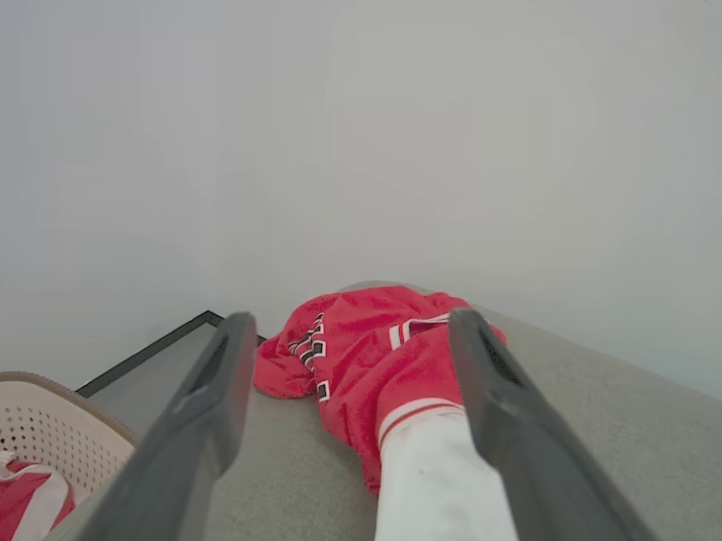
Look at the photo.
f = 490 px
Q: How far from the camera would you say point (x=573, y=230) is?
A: 23.1 in.
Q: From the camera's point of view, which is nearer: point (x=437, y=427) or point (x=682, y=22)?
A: Point (x=437, y=427).
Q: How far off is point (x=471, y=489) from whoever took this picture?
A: 10.0 in.
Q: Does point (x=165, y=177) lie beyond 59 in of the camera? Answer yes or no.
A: No.
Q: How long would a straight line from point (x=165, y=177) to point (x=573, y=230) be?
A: 23.6 in.
